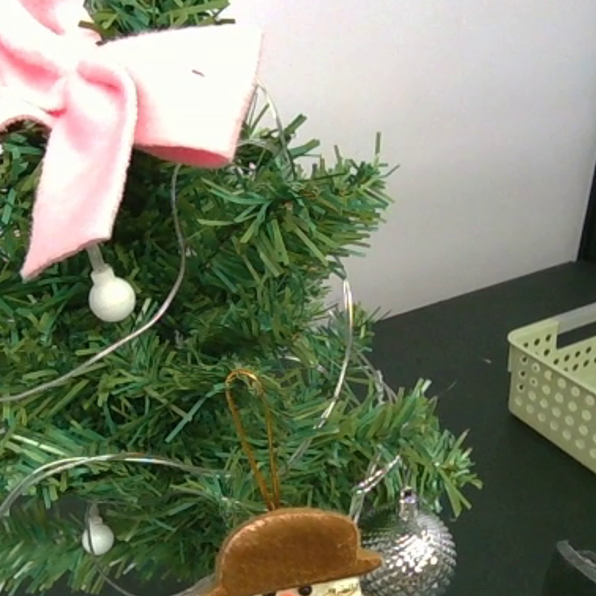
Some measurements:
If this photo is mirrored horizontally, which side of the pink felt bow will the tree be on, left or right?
left
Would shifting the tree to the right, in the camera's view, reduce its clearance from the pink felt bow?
no
